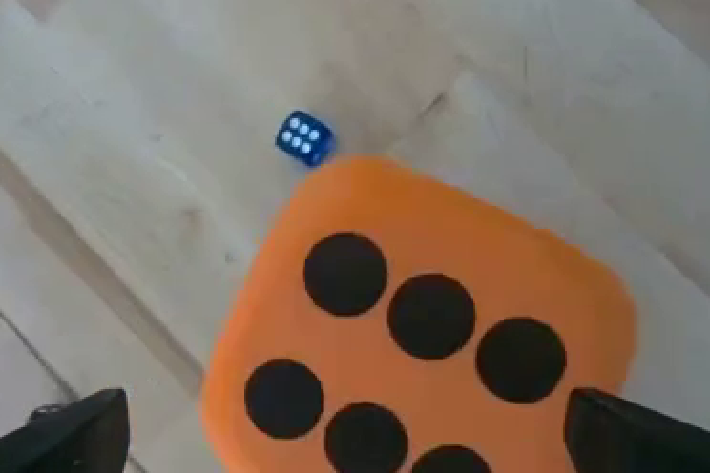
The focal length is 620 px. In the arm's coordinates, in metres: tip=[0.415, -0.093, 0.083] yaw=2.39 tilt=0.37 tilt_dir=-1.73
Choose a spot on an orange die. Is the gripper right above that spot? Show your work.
Orange die: pixel (420, 397)
Where the gripper would land: (362, 394)
Error right in the image: about 0.012 m
Error up in the image: about 0.000 m
Image right, in the arm's axes = (cos(yaw), sin(yaw)) = (cos(2.39), sin(2.39)) = (-0.731, 0.683)
Image up, in the arm's axes = (-sin(yaw), cos(yaw)) = (-0.683, -0.731)
Move = error right * image right + error up * image up = 0.012 * (-0.731, 0.683) + 0.000 * (-0.683, -0.731) = (-0.009, 0.008) m
Target = tip + move = (0.415, -0.093) + (-0.009, 0.008) = (0.406, -0.085) m
Length of the move = sqrt((-0.009)^2 + 0.008^2) = 0.012 m
Lined up (within 0.02 m)? 0.012 < 0.02, so yes
